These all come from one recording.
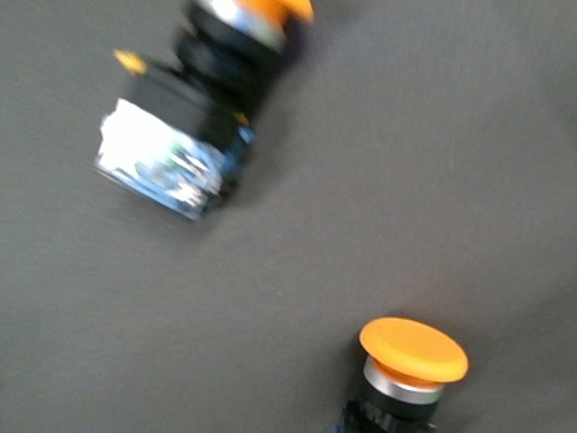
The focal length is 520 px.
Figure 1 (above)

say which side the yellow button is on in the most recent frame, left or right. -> Right.
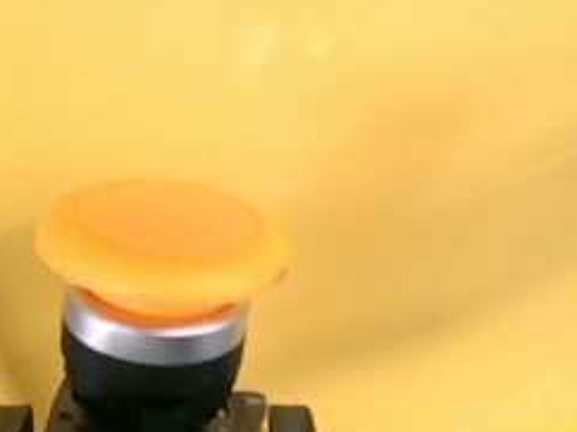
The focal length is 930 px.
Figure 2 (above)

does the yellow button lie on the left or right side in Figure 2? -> Left.
